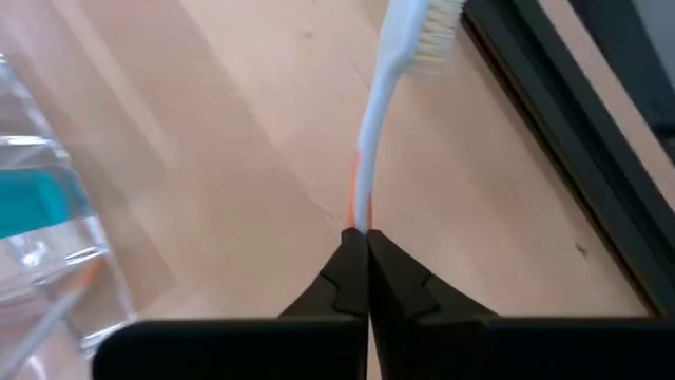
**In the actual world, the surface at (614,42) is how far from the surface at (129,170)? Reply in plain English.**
Straight line: 0.227 m.

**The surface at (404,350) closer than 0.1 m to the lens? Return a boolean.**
true

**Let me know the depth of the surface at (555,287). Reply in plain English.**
It's 0.150 m away.

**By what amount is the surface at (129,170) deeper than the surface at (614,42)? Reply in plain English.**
It's 0.059 m farther away.

